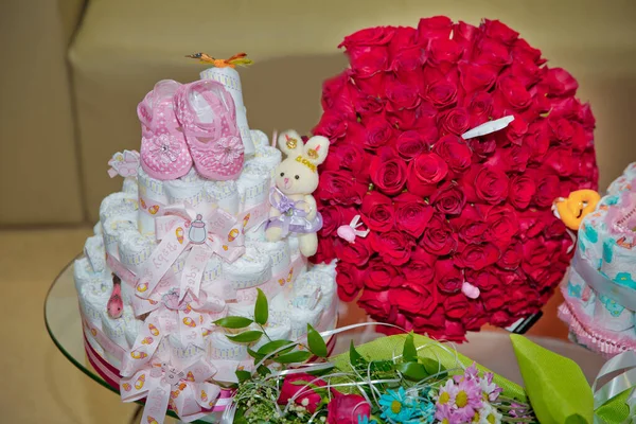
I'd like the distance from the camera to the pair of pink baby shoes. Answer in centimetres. 127
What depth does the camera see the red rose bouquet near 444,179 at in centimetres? 137
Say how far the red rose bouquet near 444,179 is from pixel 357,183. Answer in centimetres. 10
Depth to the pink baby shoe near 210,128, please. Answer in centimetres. 128
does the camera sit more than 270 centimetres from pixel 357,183 no
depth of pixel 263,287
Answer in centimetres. 133
